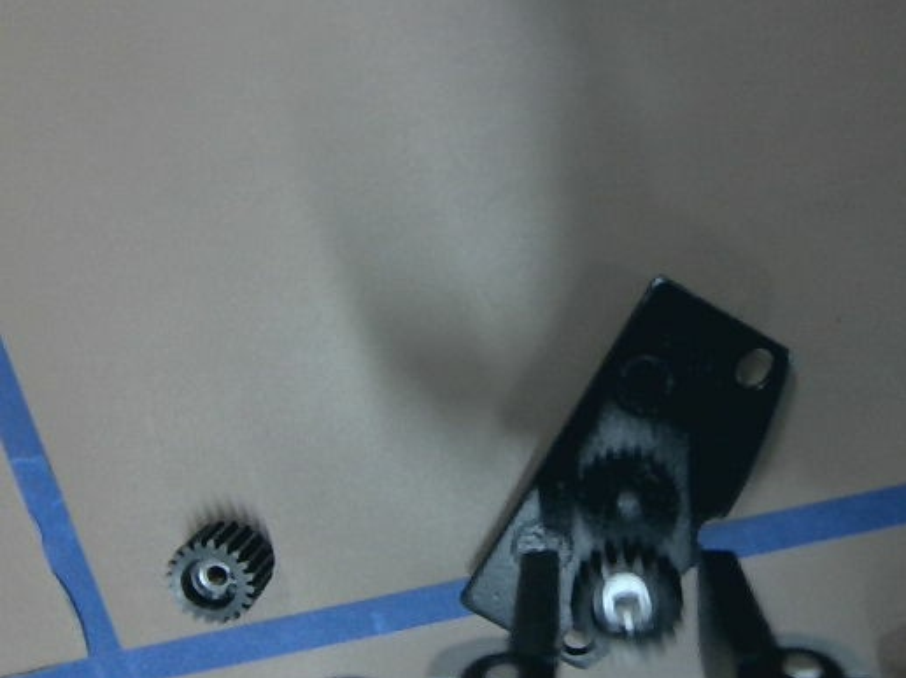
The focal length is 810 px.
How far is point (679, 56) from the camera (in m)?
0.171
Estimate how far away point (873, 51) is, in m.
0.170
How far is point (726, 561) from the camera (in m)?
0.152
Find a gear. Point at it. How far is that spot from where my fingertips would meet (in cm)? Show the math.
Where the fingertips would meet: at (628, 601), depth ≈ 16.0 cm
Gear: at (219, 570), depth ≈ 19.0 cm
Ahead = object depth - fingertip depth = 19.0 - 16.0 = 3.0 cm
Right of the fingertips ≈ -9.3 cm
Down from the fingertips ≈ 0.4 cm
Straight-line distance = √(ahead² + right² + down²) = √(3.0² + (-9.3)² + 0.4²) = 9.8 cm
